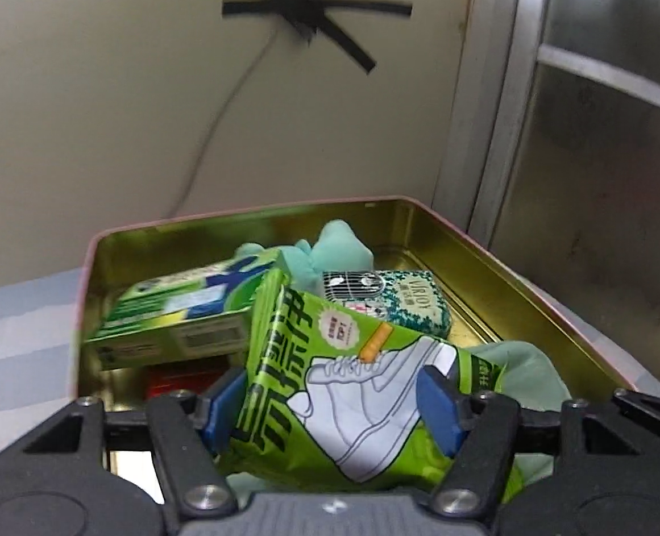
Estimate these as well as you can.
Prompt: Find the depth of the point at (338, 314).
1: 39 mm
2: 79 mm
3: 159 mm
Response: 3

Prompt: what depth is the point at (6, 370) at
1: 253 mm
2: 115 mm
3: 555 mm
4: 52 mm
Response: 1

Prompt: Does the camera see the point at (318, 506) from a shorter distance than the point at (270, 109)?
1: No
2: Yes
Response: 2

